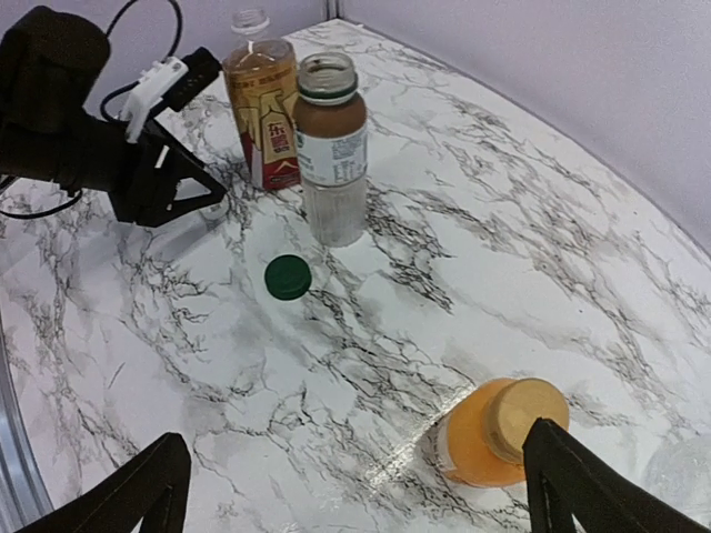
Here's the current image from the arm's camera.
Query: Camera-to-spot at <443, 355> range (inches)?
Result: 11.4 in
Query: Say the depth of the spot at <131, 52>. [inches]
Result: 19.3 in
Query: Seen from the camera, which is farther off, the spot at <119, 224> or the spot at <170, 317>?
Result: the spot at <119, 224>
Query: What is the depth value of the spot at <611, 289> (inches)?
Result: 12.5 in
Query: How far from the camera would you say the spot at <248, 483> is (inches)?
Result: 9.4 in
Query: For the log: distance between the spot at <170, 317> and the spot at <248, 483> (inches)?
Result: 6.2 in
